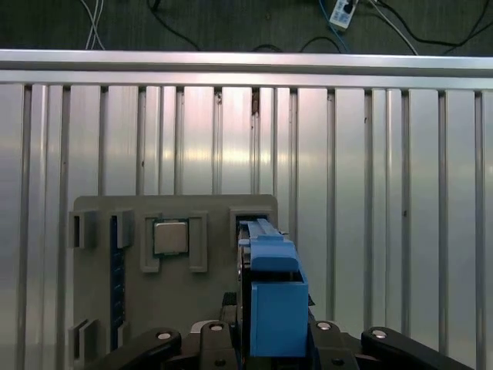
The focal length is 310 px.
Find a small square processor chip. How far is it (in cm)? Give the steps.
Location: (170, 237)
Edge pixels: (153, 237), (187, 237)
Apparent span = 187 - 153 = 34 px
Actual span ~ 3.2 cm
Depth = focal length * actual span / apparent span = 310 * 3.2 / 34 = 29.2 cm
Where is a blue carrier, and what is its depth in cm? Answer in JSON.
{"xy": [271, 267], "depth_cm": 11.4}
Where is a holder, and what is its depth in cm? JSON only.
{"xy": [207, 213], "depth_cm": 30.5}
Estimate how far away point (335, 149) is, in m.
0.32
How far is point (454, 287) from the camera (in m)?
0.32
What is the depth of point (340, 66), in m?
0.32
